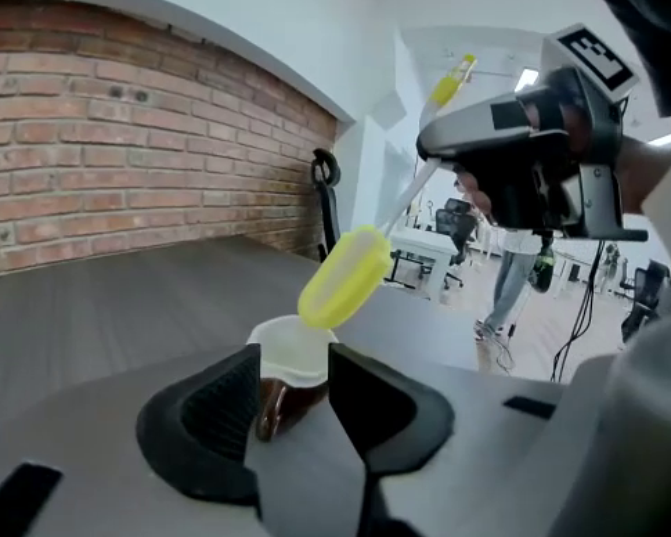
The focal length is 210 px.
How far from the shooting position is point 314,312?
0.16 metres

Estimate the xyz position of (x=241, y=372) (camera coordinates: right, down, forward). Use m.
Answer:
(-0.038, 0.046, 0.080)

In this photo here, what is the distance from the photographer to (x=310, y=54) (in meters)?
0.58

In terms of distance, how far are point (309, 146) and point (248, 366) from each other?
1.11m

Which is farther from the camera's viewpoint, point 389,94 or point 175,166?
point 389,94

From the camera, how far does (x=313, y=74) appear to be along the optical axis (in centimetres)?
63.7

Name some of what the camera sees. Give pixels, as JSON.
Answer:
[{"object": "cup", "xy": [292, 353]}]

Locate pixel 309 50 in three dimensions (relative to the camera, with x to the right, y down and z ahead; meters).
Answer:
(-0.065, -0.852, 0.564)

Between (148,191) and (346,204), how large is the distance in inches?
40.10

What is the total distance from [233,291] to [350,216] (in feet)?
3.21

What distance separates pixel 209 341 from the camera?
24.8 centimetres

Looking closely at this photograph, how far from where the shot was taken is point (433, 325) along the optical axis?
39.5cm

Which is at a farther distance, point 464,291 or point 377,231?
point 464,291

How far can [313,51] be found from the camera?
0.58m

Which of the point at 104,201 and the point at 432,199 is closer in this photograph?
the point at 104,201

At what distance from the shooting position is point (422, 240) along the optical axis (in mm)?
1311

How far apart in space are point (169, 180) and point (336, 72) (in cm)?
90.4

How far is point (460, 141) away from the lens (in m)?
0.12
